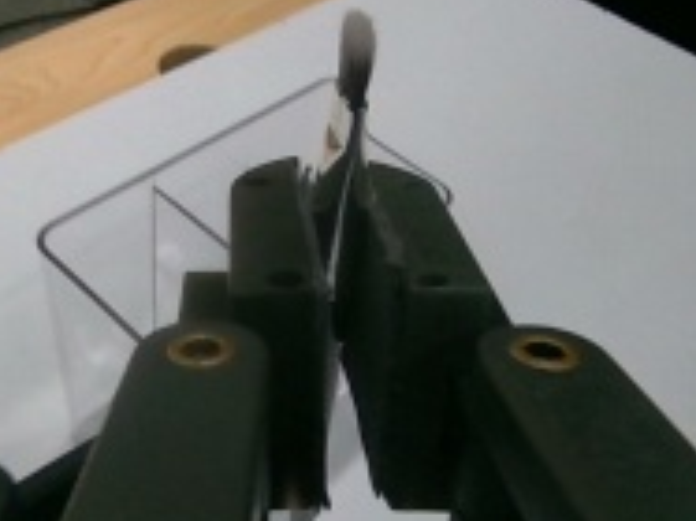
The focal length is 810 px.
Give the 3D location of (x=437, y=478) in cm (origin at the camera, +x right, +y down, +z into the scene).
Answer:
(1.0, 2.5, 9.4)

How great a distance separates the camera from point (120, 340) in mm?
202

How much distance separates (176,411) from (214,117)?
37.8 cm

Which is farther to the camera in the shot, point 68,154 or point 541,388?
point 68,154

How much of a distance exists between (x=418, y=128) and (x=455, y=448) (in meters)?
0.38

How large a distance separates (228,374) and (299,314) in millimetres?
15

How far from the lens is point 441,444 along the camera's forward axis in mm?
93

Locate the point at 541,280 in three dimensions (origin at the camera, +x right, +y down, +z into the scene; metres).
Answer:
(0.089, 0.010, 0.384)

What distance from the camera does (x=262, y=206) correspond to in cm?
10.7

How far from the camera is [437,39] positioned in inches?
20.56

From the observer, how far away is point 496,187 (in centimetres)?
42.7

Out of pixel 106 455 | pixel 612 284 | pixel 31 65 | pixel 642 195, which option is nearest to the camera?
pixel 106 455

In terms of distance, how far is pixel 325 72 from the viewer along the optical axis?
1.569 ft

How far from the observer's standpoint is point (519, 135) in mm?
463

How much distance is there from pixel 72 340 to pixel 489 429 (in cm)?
18.2

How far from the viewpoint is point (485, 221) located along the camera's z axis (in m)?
0.41

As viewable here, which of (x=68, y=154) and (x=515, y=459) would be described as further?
(x=68, y=154)

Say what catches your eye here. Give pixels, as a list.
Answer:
- thin swab-like stick (348,113)
